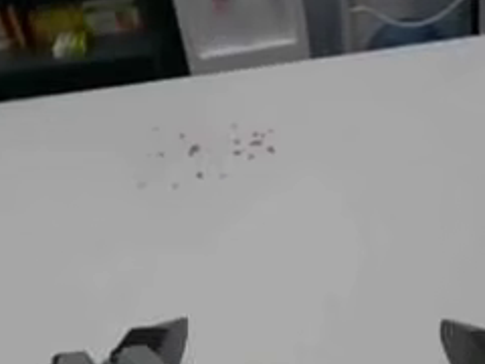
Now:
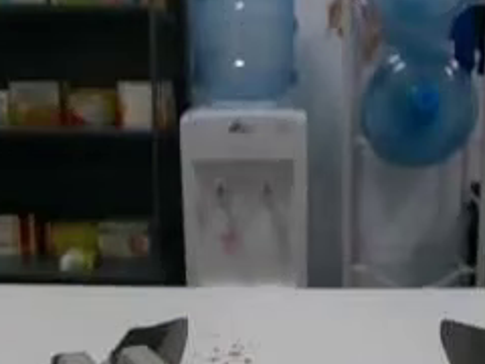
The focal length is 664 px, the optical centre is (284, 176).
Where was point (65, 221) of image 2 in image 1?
[47, 7]
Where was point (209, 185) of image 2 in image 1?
out of view
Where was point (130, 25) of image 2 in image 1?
out of view
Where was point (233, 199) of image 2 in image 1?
out of view
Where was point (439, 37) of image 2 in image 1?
out of view
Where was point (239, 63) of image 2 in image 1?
out of view
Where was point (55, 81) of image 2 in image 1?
out of view
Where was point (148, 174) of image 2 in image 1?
out of view
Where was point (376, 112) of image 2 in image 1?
out of view
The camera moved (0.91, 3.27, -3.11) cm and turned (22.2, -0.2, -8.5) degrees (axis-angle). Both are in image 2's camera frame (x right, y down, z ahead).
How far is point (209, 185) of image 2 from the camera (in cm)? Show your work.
Match in image 1: out of view, so can't triangulate
Depth ≈ 158.5 cm
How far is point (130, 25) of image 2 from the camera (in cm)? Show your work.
Match in image 1: out of view, so can't triangulate
Depth ≈ 189.1 cm
